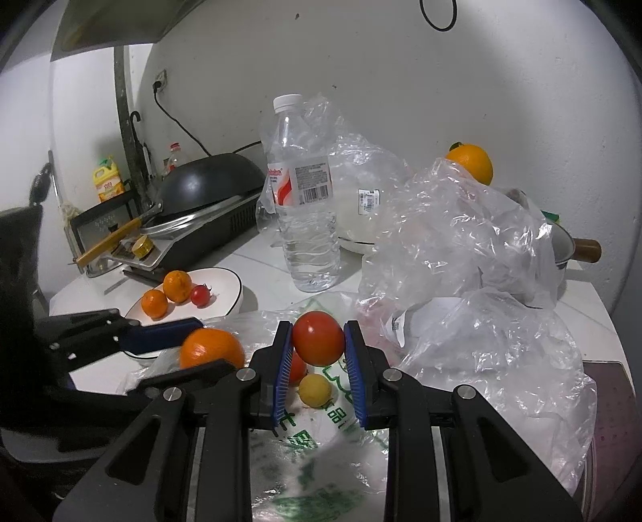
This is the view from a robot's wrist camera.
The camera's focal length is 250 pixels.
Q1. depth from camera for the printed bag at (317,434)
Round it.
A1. Approximately 14 centimetres

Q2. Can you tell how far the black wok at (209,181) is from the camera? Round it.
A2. Approximately 46 centimetres

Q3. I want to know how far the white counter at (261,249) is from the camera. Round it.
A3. Approximately 44 centimetres

